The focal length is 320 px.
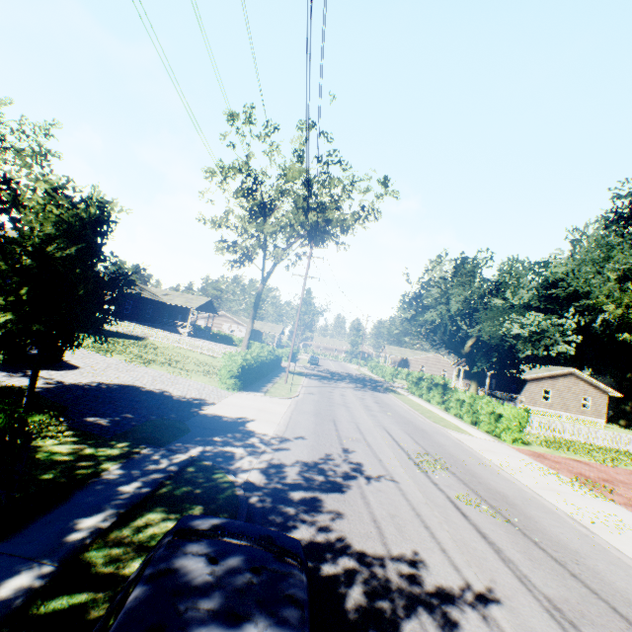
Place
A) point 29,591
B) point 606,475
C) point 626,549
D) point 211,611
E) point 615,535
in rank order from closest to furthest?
point 211,611, point 29,591, point 626,549, point 615,535, point 606,475

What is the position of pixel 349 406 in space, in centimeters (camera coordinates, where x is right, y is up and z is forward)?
(222, -607, 2123)

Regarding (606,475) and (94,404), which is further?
(606,475)

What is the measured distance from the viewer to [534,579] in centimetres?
609

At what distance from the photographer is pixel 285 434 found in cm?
1219

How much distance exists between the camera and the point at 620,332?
44.0m

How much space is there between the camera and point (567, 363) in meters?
62.5

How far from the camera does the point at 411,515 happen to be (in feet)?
25.1

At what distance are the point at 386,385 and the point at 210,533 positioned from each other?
133 feet

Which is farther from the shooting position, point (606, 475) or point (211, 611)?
point (606, 475)

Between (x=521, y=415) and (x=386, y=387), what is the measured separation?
20414 mm

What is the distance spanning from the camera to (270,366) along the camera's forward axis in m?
29.1

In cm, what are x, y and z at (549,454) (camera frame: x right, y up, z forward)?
(1320, -784, 1786)

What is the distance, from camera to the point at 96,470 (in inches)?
270

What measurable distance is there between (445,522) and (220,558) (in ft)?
22.7

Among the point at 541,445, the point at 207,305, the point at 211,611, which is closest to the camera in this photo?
the point at 211,611

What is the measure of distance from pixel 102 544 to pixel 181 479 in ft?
7.88

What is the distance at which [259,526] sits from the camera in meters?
4.14

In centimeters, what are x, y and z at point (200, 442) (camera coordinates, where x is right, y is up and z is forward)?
(-352, -388, 966)

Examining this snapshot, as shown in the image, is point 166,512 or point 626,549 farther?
point 626,549

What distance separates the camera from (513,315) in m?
22.1

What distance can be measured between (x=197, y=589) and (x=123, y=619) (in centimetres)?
50

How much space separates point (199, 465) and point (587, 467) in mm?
19444
